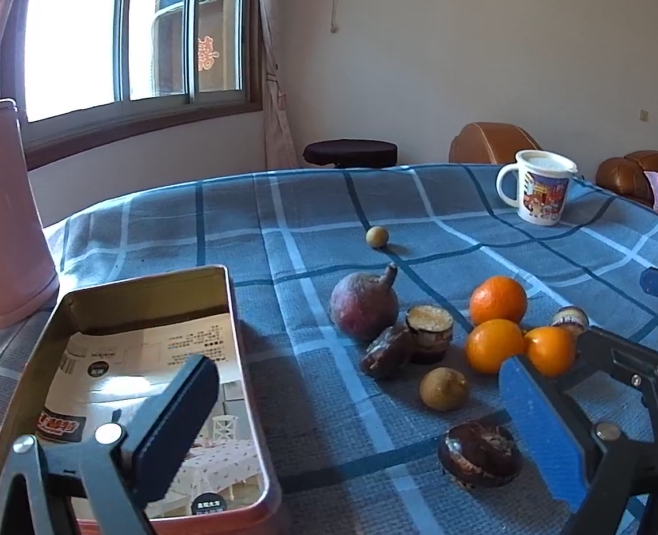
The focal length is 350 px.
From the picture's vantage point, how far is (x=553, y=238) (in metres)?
0.42

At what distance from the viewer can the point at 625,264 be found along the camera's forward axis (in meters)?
0.33

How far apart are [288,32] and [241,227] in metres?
2.51

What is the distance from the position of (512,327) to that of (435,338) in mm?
53

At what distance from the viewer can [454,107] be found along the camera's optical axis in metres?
2.22

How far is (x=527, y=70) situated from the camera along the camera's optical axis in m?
1.92

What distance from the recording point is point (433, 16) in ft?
6.35

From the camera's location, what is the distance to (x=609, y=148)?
1.95 meters

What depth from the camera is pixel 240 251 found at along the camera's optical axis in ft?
1.29

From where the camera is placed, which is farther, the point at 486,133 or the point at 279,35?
the point at 279,35

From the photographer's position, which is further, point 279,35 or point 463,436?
point 279,35

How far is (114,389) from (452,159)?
2126 millimetres

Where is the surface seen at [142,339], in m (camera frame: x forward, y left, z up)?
(0.256, 0.154, -0.059)

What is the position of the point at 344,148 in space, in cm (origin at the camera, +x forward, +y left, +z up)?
(215.7, -9.4, 76.1)

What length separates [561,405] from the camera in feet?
0.24

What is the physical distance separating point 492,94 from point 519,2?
78.5 cm

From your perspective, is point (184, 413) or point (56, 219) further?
point (56, 219)
